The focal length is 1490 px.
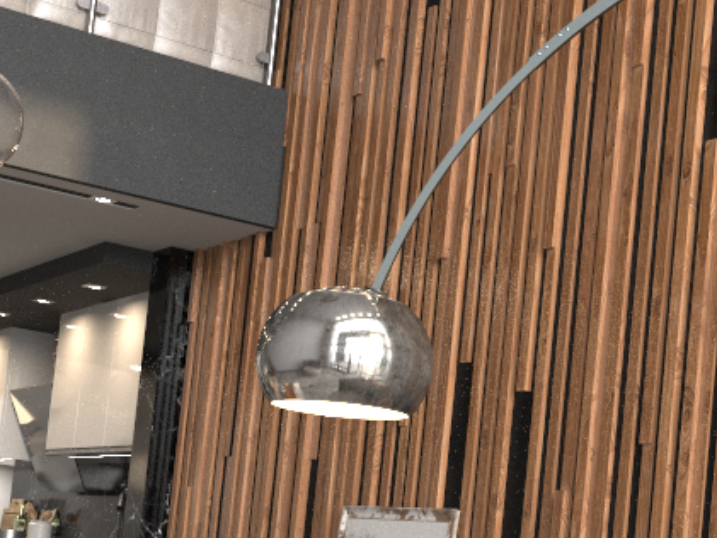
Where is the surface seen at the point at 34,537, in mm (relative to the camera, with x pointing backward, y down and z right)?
(-9275, 1690, -2049)

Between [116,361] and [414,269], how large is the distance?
2.91 m

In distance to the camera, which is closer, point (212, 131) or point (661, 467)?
point (661, 467)

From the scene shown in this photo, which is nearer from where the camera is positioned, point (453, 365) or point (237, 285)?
point (453, 365)

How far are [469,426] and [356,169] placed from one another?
1.38 metres

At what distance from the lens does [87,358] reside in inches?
326

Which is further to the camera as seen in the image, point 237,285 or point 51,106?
point 237,285

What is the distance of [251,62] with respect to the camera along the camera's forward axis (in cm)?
661

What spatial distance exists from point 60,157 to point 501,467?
7.53 ft

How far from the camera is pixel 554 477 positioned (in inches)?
181

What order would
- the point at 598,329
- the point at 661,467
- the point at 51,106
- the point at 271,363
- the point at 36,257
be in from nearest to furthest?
the point at 271,363, the point at 661,467, the point at 598,329, the point at 51,106, the point at 36,257

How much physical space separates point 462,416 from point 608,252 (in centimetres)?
84

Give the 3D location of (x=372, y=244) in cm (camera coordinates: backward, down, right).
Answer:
(-580, -9, 5)

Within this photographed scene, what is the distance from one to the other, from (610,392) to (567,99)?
1.02m

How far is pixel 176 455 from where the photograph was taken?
6906 millimetres

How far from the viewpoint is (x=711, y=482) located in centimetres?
404

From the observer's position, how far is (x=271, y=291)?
642cm

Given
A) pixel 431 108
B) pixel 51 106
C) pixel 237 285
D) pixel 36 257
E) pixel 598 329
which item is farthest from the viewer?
pixel 36 257

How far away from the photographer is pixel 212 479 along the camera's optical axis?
6.57 meters

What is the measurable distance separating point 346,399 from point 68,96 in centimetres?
379

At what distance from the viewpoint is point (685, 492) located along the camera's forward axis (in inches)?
161

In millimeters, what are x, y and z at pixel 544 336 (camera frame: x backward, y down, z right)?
(-4764, 217, 590)

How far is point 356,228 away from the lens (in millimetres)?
5877
